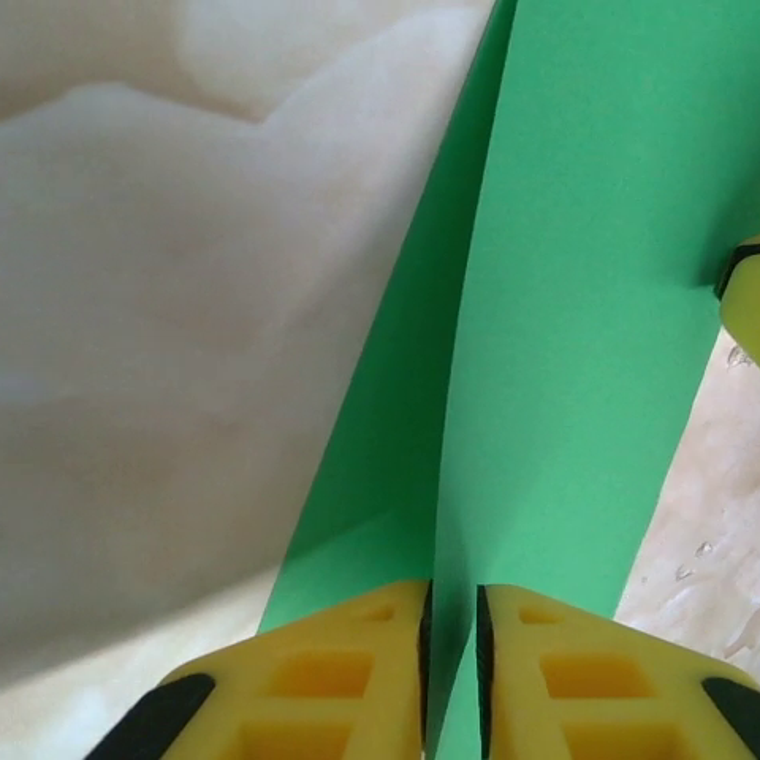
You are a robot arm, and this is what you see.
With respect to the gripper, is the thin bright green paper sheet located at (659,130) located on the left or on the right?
right

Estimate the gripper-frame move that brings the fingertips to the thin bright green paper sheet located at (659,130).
3.6 cm to the right / 6.4 cm up / 5.2 cm forward

